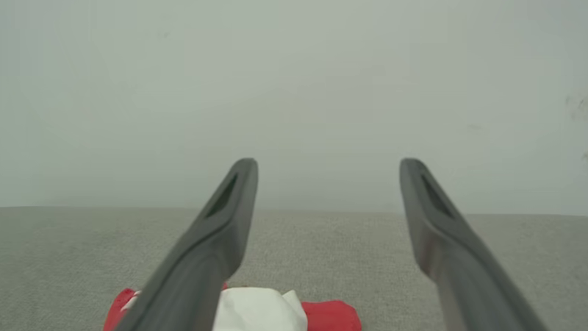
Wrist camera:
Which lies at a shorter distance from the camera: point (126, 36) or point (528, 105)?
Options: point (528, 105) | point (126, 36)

point (528, 105)

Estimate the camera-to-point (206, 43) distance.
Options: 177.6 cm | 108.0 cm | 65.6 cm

65.6 cm

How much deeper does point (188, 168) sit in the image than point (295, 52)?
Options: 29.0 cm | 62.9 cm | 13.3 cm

13.3 cm

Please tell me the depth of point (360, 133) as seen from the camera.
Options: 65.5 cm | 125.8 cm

65.5 cm

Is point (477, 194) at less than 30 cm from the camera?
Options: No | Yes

No

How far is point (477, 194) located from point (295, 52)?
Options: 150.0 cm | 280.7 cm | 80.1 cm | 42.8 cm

42.8 cm

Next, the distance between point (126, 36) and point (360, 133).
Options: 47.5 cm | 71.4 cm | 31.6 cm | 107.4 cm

47.5 cm

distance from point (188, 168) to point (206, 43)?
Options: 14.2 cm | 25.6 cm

25.6 cm

